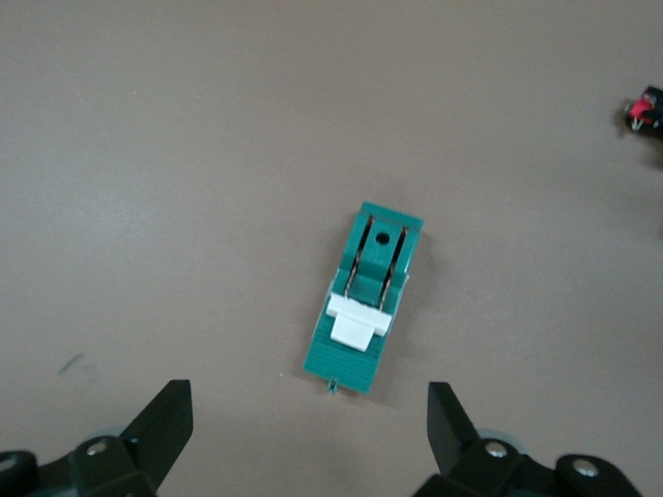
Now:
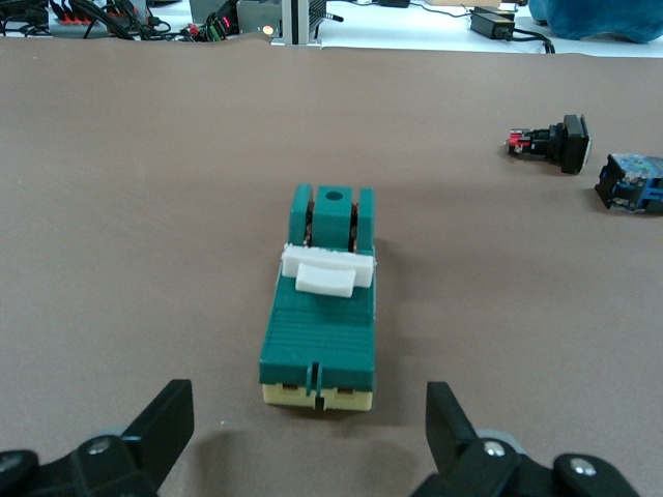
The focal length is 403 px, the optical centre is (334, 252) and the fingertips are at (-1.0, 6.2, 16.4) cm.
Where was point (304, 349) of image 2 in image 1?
[329, 367]
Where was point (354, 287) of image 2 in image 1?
[371, 338]
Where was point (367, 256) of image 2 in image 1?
[388, 315]
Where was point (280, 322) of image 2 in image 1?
[318, 343]
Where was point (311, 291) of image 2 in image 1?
[339, 342]
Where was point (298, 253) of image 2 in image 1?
[338, 305]
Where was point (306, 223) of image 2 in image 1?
[353, 265]
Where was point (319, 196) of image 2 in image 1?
[370, 237]
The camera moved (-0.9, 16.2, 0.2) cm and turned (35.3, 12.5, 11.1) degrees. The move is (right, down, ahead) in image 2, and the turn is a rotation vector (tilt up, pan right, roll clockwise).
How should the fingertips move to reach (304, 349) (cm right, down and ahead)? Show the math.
Same point in image 1: (329, 367)
Lens distortion: small
Corrected for the turn = (329, 367) rotated by (-35.3, -12.5, -11.1) degrees = (279, 772)
Parallax in y = 772 - 349 = 423 px
Pixels from centre = 772 - 252 = 520 px
Depth = (focal length · move down - pixels from centre · move ahead) / parallax = (403 · 16.2 - 520 · 0.2) / 423 = (6528.6 - 104) / 423 = 6424.6 / 423 = 15.2 cm
Right of the camera = (x - centre x) · depth / focal length = (304 - 334) · 15.2 / 403 = -1.1 cm
Down from the camera = (y - centre y) · depth / focal length = (349 - 252) · 15.2 / 403 = 3.7 cm
Offset = (right, down, depth) - fingertips = (-1.1, 3.7, 15.2) - (-1.0, 6.2, 16.4) = (-0.1, -2.5, -1.2) cm
Would the fingertips close on that exact spot? no
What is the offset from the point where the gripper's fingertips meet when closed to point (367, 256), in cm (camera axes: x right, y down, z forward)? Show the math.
Same point in image 1: (388, 315)
Lens distortion: small
Corrected for the turn = (388, 315) rotated by (-35.3, -12.5, -11.1) degrees = (346, 631)
Parallax in y = 631 - 256 = 375 px
Pixels from centre = 631 - 252 = 379 px
Depth = (focal length · move down - pixels from centre · move ahead) / parallax = (403 · 16.2 - 379 · 0.2) / 375 = (6528.6 - 75.8) / 375 = 6452.8 / 375 = 17.2 cm
Right of the camera = (x - centre x) · depth / focal length = (367 - 334) · 17.2 / 403 = 1.4 cm
Down from the camera = (y - centre y) · depth / focal length = (256 - 252) · 17.2 / 403 = 0.2 cm
Offset = (right, down, depth) - fingertips = (1.4, 0.2, 17.2) - (-1.0, 6.2, 16.4) = (2.4, -6.0, 0.8) cm
Would the fingertips close on that exact spot? no
